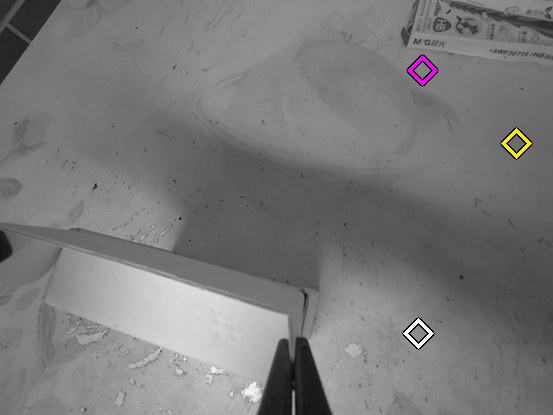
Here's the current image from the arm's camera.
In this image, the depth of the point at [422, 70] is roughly 23.4 cm.
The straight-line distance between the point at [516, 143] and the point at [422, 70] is 10.7 cm.
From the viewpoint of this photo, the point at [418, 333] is 18.3 cm away.
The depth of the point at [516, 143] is 19.9 cm.
